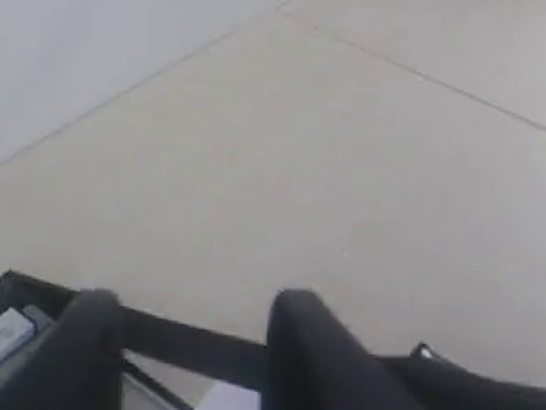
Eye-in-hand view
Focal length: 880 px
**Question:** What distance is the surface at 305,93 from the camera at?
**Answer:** 69.1 centimeters

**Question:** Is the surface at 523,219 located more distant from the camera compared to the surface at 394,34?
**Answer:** No

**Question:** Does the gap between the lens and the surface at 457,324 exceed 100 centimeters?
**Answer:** No

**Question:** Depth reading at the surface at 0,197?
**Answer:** 57.3 centimeters

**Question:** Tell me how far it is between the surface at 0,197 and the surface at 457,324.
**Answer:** 29.8 centimeters

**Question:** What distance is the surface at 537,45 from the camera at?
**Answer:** 77.3 centimeters

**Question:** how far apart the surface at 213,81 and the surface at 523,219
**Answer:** 25.6 centimeters

